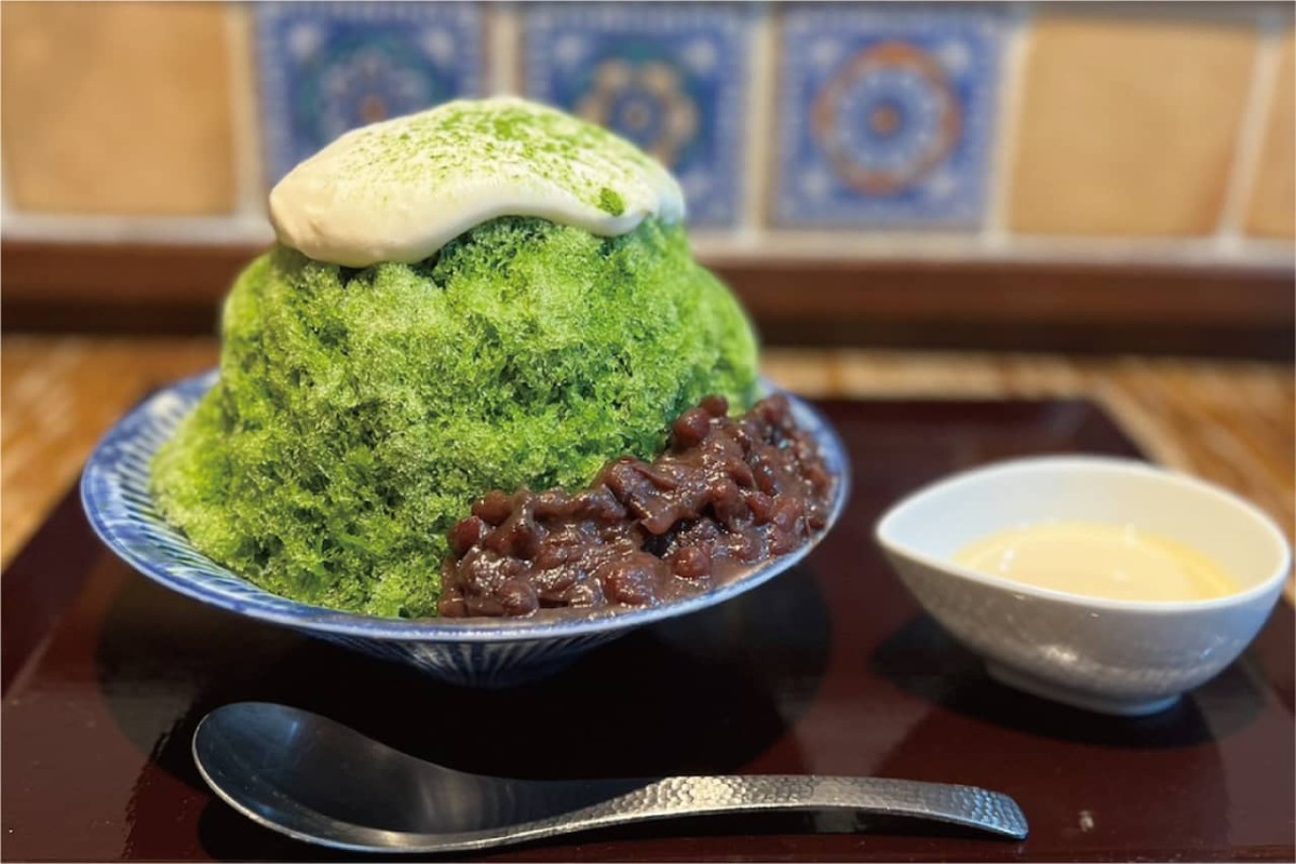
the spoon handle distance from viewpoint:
371mm
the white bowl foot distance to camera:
416mm
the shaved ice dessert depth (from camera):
382mm
